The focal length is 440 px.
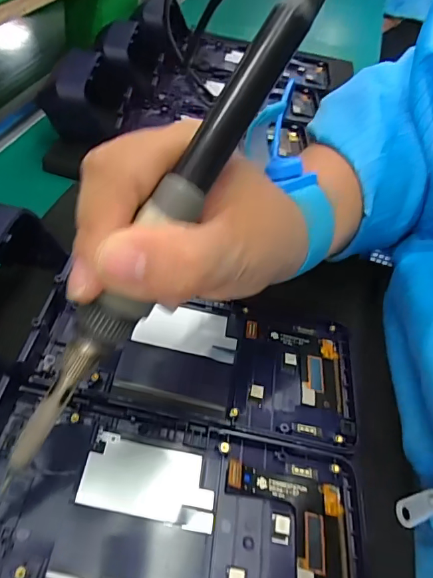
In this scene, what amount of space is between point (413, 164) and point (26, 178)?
10.72 inches

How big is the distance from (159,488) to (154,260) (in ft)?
0.371

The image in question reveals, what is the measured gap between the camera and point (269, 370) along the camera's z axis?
234 mm

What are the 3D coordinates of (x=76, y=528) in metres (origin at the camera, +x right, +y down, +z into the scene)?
(-0.056, 0.094, 0.168)

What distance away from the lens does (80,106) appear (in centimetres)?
32.6

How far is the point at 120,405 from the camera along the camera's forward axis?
204 mm

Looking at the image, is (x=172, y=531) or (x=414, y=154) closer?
(x=172, y=531)

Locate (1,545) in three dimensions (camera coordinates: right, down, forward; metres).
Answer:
(-0.081, 0.096, 0.158)

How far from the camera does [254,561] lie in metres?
0.173

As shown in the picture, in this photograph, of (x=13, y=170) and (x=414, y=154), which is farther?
(x=13, y=170)

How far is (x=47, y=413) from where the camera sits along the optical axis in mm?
142

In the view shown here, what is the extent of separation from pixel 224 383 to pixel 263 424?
28 mm

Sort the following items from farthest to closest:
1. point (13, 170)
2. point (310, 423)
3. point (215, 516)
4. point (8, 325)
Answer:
point (13, 170) > point (8, 325) > point (310, 423) > point (215, 516)

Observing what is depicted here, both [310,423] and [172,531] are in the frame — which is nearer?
[172,531]

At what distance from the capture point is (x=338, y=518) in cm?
19.0

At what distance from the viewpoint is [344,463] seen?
0.205 m

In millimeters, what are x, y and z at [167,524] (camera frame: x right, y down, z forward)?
(-21, 95, 177)

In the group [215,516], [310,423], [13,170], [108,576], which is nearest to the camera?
[108,576]

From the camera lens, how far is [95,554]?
0.164 metres

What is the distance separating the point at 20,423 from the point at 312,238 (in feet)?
0.507

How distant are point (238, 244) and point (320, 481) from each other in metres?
0.120

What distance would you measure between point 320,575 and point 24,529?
0.116 metres

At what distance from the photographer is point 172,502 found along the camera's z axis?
0.599 feet
